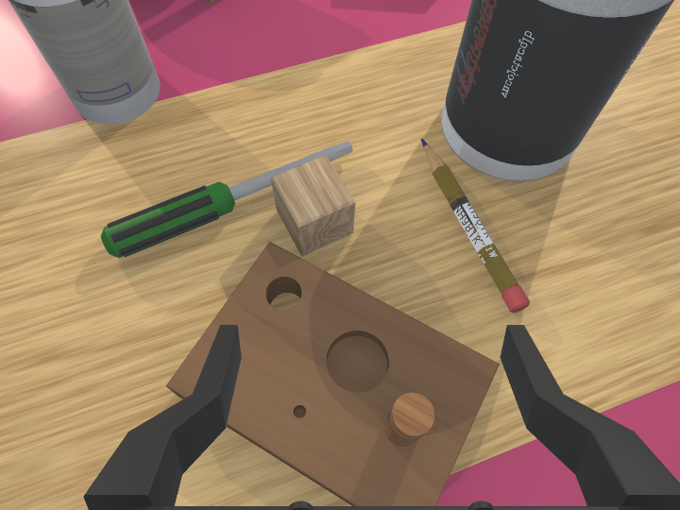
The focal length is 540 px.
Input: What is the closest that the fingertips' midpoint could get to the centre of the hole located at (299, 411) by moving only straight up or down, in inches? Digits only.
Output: 1
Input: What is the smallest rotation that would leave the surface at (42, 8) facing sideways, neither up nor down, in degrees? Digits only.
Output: 1
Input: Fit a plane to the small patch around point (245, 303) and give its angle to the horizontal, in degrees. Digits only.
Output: 0
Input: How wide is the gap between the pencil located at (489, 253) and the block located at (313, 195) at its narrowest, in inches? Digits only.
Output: 2
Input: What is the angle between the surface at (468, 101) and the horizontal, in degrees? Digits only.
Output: 90
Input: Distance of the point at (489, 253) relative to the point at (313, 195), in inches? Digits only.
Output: 3
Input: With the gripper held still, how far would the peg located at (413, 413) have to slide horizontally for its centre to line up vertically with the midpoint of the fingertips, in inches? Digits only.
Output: 1
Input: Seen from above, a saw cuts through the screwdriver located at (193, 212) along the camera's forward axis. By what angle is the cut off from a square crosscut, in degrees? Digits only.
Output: 27
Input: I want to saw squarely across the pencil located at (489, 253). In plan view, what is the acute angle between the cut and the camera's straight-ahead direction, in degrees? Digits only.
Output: 68
